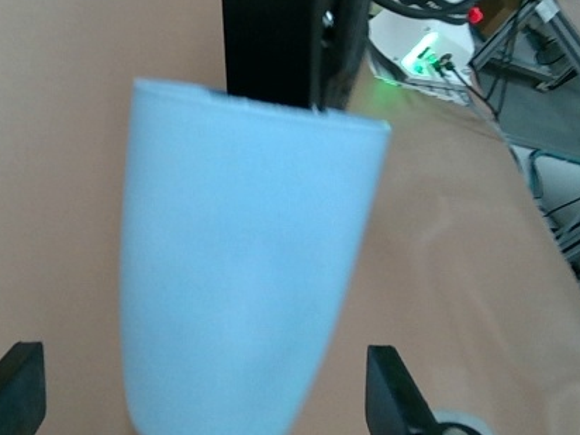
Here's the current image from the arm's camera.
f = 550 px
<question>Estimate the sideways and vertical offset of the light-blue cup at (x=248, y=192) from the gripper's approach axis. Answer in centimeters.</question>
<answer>You'd move 1.2 cm to the right and 4.4 cm up.</answer>
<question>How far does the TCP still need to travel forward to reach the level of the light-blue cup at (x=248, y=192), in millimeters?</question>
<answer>That'd be 31 mm.</answer>
